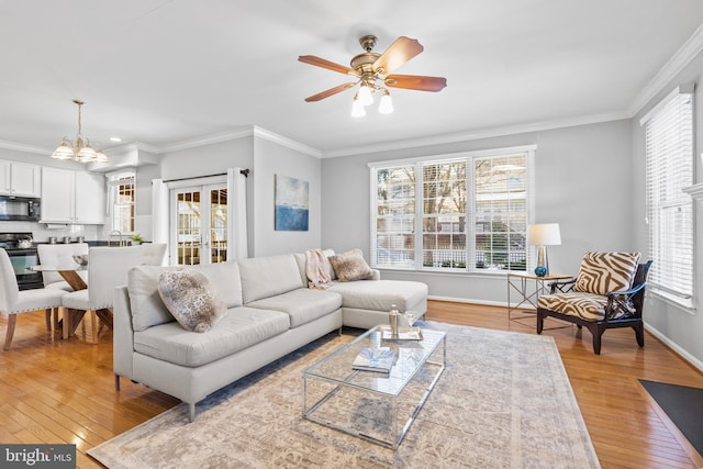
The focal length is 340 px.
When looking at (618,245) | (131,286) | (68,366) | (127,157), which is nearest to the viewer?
(131,286)

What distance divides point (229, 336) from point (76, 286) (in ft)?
8.79

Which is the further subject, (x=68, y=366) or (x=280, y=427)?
(x=68, y=366)

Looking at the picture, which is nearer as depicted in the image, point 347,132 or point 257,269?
point 257,269

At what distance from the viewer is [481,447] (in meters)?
1.78

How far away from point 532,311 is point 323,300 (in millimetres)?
3154

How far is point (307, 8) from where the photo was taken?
2.30 m

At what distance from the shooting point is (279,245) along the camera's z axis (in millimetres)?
5449

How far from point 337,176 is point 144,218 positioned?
3.61m

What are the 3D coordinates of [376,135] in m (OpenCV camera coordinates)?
(0.40, -1.60, 5.41)

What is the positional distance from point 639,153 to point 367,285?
3670 millimetres

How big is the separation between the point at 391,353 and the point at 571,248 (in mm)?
3684

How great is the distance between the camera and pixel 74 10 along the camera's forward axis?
2320 millimetres

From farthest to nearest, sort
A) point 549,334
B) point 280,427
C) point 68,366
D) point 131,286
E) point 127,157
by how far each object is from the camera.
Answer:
point 127,157, point 549,334, point 68,366, point 131,286, point 280,427

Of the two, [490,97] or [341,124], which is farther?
[341,124]

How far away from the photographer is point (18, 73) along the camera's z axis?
10.4 feet

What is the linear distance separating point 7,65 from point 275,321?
3.35 m

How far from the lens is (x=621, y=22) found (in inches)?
98.3

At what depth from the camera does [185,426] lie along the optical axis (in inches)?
77.9

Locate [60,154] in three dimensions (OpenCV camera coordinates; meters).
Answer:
(-3.39, -0.94, 3.91)

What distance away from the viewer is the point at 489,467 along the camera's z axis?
1.63 meters

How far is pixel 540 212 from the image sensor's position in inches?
189

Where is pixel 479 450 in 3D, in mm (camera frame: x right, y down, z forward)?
(670, 1132, 1755)
